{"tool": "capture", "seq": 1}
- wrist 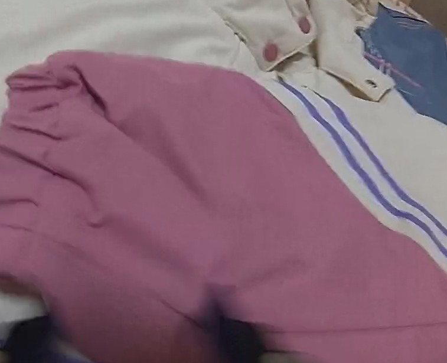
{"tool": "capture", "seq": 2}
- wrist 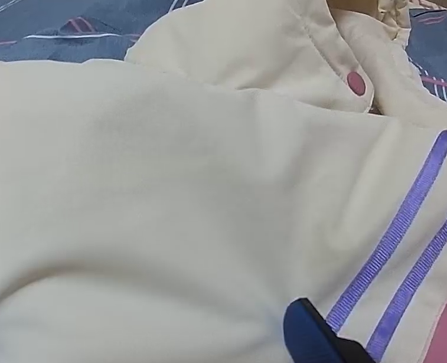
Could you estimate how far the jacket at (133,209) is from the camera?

10.8 centimetres

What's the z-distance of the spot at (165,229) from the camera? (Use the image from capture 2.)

10.9 centimetres

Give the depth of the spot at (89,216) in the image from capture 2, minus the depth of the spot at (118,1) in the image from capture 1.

-12.7 centimetres

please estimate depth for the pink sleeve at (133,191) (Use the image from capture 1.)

14.4 centimetres

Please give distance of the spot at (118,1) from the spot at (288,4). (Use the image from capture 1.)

15.0 centimetres

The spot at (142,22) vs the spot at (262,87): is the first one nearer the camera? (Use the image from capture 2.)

no

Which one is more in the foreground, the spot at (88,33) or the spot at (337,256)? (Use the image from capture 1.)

the spot at (337,256)

